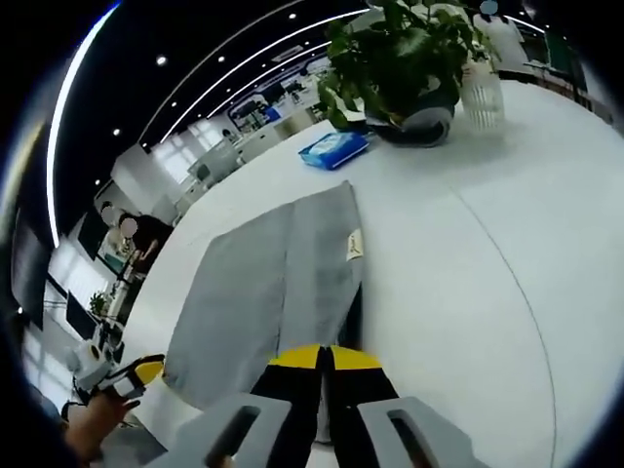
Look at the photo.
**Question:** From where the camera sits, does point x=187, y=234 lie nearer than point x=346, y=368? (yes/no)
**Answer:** No.

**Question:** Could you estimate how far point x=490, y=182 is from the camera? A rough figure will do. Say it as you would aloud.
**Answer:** Eighteen centimetres.

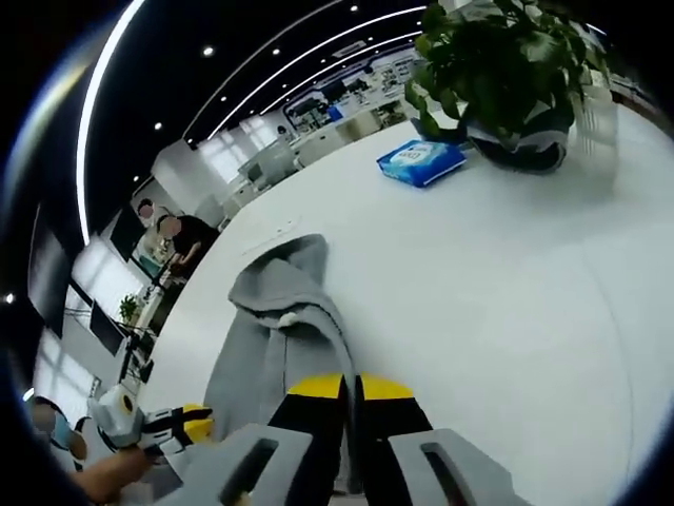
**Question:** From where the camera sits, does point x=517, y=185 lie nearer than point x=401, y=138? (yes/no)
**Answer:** Yes.

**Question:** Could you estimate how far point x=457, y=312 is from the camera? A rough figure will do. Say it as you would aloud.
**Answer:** Seventeen centimetres.

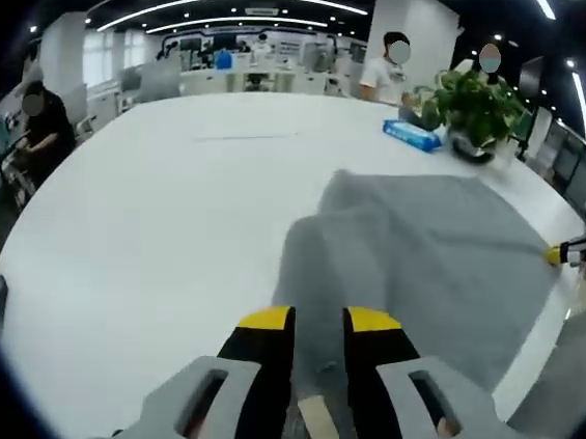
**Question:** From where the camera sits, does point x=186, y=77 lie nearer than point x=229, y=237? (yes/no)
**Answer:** No.

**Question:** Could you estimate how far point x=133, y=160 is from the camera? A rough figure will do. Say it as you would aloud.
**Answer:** Thirty-four centimetres.

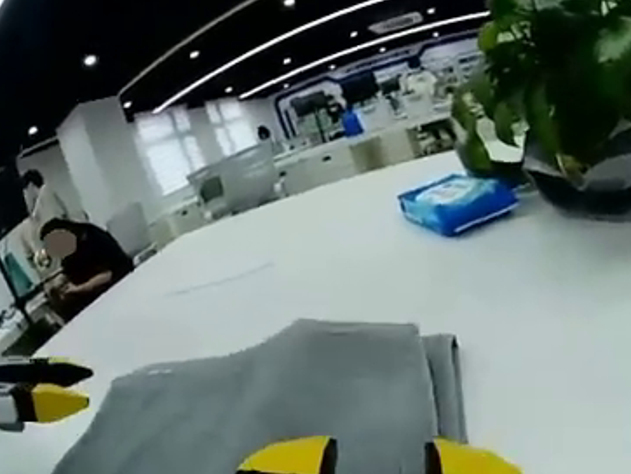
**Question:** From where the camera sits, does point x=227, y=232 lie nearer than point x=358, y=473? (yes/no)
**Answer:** No.

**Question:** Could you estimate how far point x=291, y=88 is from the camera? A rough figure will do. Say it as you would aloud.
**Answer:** Five hundred ninety centimetres.

